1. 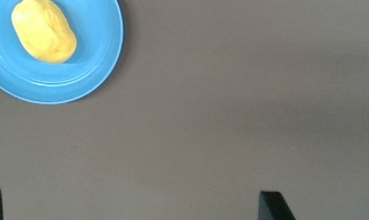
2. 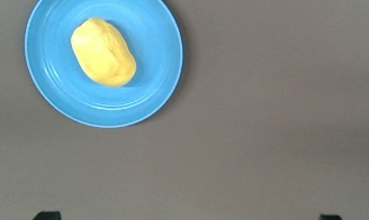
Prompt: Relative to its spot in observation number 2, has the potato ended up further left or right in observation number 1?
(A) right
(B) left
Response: B

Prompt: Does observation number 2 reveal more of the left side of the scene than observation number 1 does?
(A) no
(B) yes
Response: B

